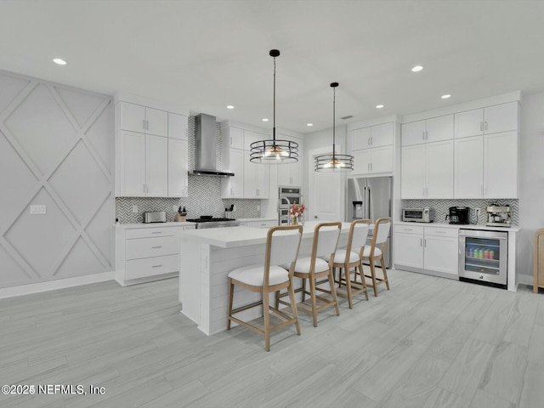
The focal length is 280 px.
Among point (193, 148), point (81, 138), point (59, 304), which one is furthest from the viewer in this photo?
point (193, 148)

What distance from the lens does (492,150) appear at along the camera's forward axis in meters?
4.37

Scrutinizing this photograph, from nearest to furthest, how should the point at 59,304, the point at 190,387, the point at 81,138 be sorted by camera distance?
1. the point at 190,387
2. the point at 59,304
3. the point at 81,138

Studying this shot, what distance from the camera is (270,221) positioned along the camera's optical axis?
20.0 feet

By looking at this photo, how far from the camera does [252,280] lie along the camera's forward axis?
242 cm

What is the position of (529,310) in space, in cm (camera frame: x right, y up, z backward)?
(299, -124, -324)

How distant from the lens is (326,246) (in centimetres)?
290

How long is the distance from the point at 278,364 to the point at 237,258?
1013 mm

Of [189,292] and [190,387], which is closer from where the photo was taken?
[190,387]

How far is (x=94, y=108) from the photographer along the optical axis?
14.2ft

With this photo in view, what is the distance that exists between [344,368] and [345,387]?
0.69 feet

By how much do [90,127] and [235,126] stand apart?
2.54 m

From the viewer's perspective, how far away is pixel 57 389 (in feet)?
6.16

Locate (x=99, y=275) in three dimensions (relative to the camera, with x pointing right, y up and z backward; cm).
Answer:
(-270, -113, -436)

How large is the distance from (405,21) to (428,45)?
22.6 inches

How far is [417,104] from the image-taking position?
473 cm

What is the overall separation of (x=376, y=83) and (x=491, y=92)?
1859 mm

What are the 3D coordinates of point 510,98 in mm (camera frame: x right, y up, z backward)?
(3590, 1593, -4191)

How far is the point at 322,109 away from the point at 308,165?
6.45ft

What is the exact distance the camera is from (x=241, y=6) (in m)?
2.34

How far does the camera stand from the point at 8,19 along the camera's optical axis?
99.5 inches

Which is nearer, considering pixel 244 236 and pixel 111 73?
pixel 244 236

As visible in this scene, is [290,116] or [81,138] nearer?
[81,138]
